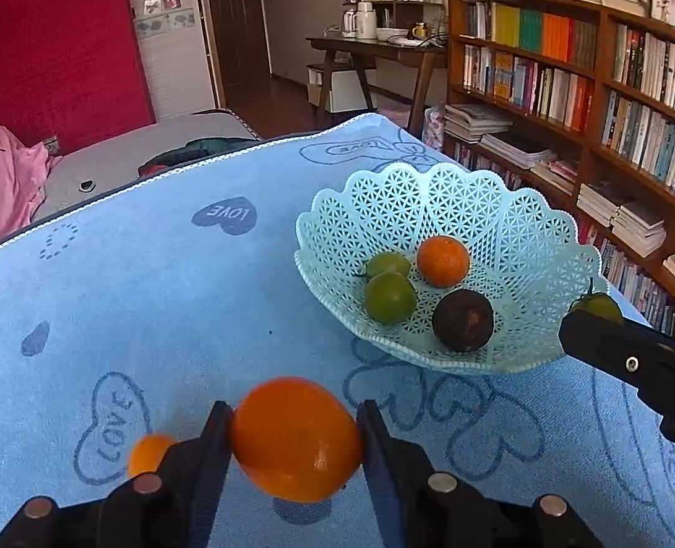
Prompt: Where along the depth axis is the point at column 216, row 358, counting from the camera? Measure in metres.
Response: Approx. 0.240 metres.

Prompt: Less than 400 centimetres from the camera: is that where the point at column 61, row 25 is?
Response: Yes.

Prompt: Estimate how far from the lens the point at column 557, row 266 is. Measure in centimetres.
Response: Approx. 26.0 centimetres.

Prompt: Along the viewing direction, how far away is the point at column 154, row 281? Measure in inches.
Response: Approx. 11.7 inches.

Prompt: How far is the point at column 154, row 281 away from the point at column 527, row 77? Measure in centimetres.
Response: Approx. 161.9 centimetres.

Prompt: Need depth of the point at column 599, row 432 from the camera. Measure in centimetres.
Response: Approx. 18.4 centimetres.

